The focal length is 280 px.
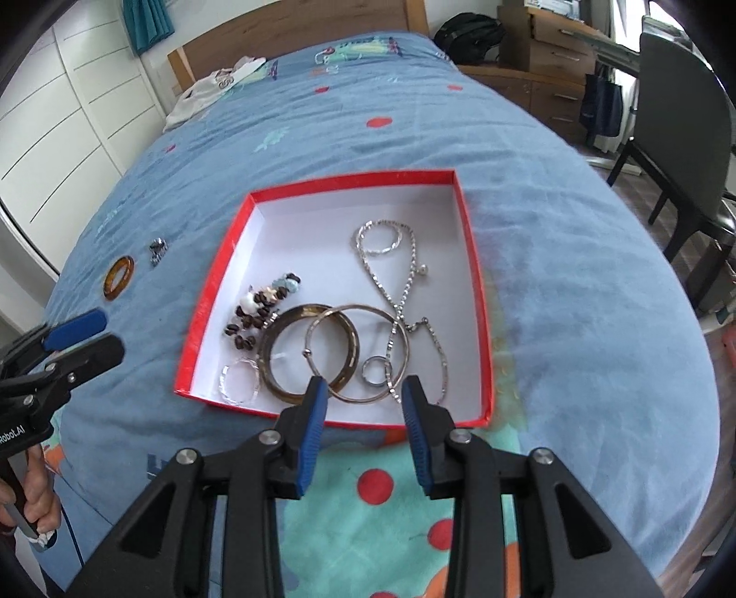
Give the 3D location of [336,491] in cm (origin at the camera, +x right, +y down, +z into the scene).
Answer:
(-1.6, 10.8, 14.3)

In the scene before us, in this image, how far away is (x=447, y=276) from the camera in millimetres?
206

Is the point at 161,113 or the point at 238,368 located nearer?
the point at 238,368

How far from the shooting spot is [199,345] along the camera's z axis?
0.19 meters

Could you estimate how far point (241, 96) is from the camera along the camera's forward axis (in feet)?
2.76

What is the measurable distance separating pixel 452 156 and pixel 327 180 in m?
0.16

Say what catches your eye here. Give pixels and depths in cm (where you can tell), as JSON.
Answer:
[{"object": "small silver ring", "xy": [375, 370]}, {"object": "blue patterned quilt", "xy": [575, 276], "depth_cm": 17.7}, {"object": "clear beaded bracelet", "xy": [239, 382]}, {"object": "brown bangle", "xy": [271, 368]}, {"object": "thin silver bangle", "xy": [402, 330]}, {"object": "silver chain necklace", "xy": [405, 285]}]

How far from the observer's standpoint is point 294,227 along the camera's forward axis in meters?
0.27

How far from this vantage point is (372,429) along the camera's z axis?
0.526ft

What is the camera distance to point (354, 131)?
381 mm

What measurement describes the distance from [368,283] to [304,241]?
0.273ft

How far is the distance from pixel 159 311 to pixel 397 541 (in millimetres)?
305

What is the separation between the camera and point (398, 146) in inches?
12.64

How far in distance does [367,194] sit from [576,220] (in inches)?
8.25

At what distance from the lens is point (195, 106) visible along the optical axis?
932 mm

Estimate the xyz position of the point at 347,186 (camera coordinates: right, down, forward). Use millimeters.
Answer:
(-14, -116, 247)

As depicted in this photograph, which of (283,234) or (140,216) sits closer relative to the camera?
(283,234)

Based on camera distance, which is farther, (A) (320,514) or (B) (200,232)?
(B) (200,232)
